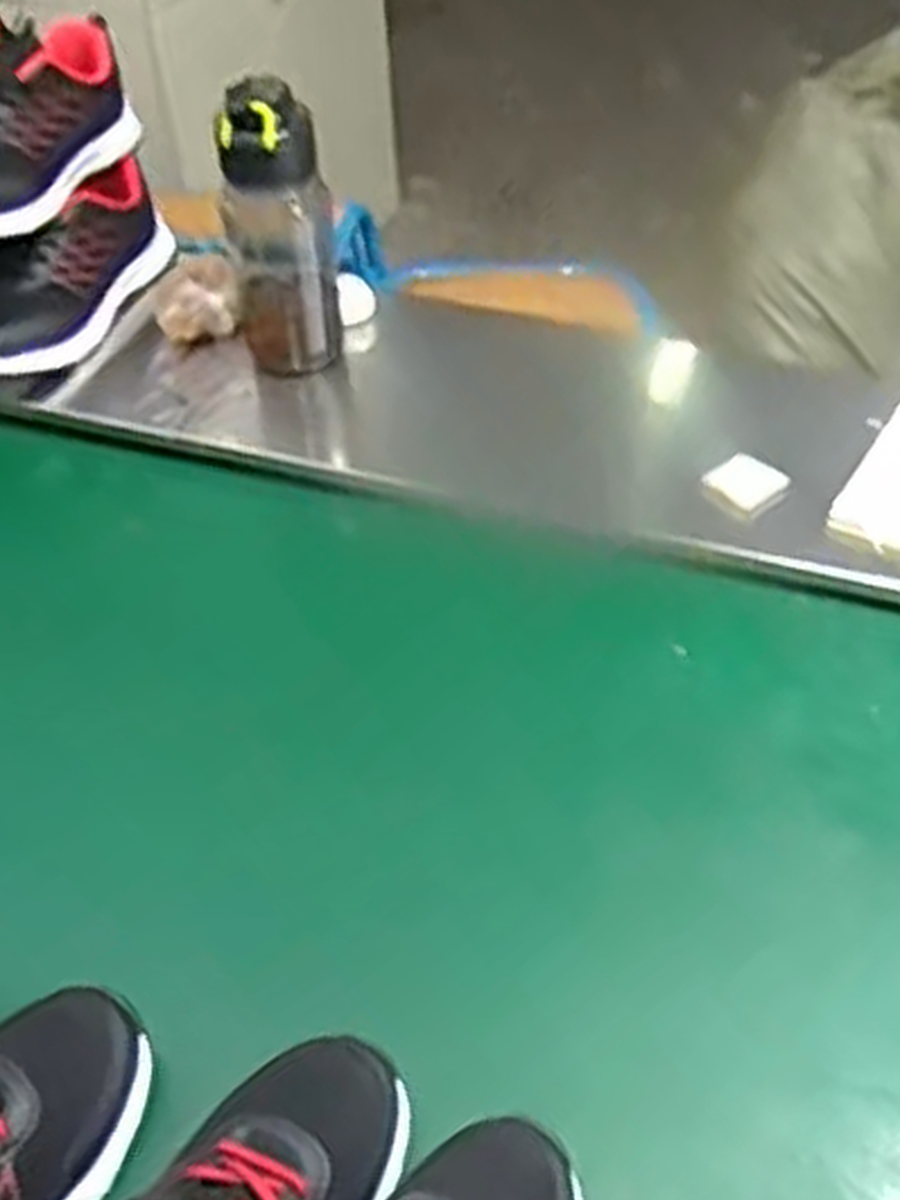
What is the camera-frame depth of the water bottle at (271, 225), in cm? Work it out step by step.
Edges: (265, 74), (292, 378)
Real size across the view ≈ 22.3 cm
Apparent size = √((292 - 265)² + (378 - 74)²) = 305 px
Focal length ≈ 1340 px
Depth = focal length · real size / apparent size = 1340 · 22.3 / 305 = 98.0 cm
